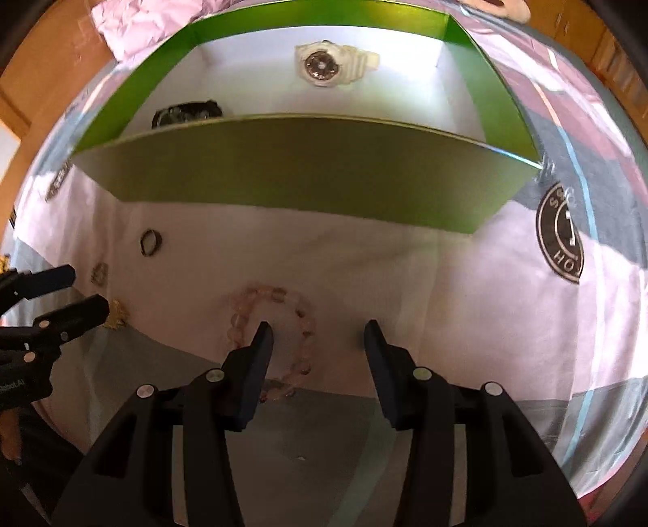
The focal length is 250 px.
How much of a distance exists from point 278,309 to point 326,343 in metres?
0.031

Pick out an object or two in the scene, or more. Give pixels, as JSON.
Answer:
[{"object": "pink bracelet", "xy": [284, 296]}]

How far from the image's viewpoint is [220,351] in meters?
0.126

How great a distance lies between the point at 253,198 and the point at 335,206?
0.156 ft

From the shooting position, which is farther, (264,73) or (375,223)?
(264,73)

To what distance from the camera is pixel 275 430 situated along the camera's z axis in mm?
112

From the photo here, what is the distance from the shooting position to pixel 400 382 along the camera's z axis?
0.244ft

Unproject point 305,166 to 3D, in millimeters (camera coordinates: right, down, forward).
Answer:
(-6, -43, 103)

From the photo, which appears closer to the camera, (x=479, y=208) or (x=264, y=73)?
(x=479, y=208)

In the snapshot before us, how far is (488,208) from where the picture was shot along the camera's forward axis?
0.101m

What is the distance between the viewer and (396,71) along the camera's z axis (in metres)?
0.181

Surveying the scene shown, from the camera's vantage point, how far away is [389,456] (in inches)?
4.01

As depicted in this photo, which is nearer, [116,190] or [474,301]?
[474,301]

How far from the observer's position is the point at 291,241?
140mm

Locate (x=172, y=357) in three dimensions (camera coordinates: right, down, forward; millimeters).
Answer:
(-91, 57, 127)

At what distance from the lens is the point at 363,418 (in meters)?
0.110

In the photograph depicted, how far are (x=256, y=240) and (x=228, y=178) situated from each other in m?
0.040

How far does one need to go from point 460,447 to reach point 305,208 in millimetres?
171
